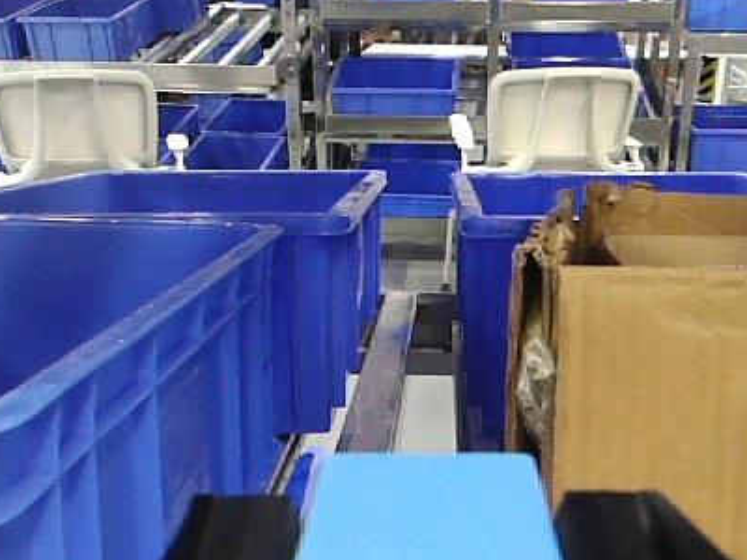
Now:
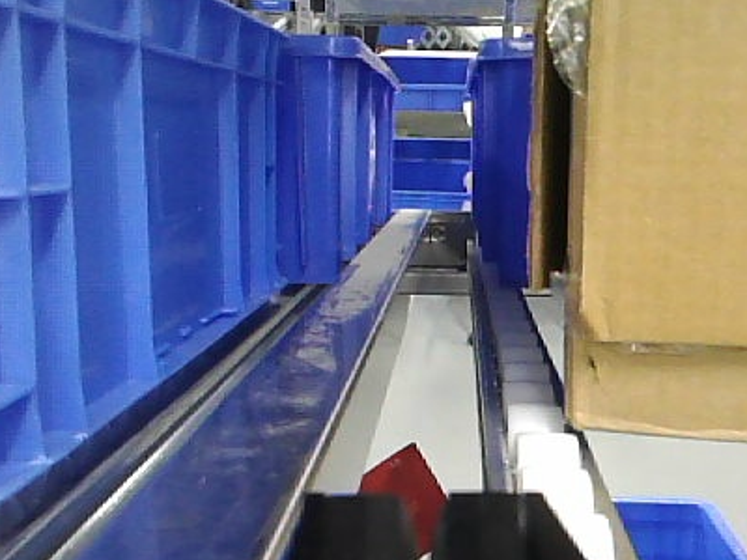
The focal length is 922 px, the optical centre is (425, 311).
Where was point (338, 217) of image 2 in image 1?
[331, 374]
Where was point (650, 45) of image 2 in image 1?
[608, 421]
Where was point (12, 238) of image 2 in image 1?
out of view
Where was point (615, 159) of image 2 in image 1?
hidden
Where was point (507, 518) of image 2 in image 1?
on the gripper
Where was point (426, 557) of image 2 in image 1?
on the gripper
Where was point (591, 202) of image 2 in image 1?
hidden
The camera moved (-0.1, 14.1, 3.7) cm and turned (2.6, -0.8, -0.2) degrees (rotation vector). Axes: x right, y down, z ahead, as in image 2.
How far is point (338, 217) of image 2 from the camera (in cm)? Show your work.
Match in image 1: (331, 374)
Lens distortion: small
Without the rotation = (331, 374) rotated by (-2.6, 0.8, 0.2) degrees = (343, 416)
Disparity in y = 416 − 217 = 199 px
Pixels from centre = 416 − 311 = 105 px
Depth = (focal length × move down − pixels from centre × move ahead) ÷ disparity = (922 × 14.1 − 105 × 3.7) ÷ 199 = (13000.2 − 388.5) ÷ 199 = 12611.7 ÷ 199 = 63.4 cm
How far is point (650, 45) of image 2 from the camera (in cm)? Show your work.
Match in image 1: (608, 421)
Lens distortion: small
Without the rotation = (608, 421) rotated by (-2.6, 0.8, 0.2) degrees = (622, 465)
Disparity in y = 465 − 45 = 420 px
Pixels from centre = 465 − 311 = 154 px
Depth = (focal length × move down − pixels from centre × move ahead) ÷ disparity = (922 × 14.1 − 154 × 3.7) ÷ 420 = (13000.2 − 569.8) ÷ 420 = 12430.4 ÷ 420 = 29.6 cm
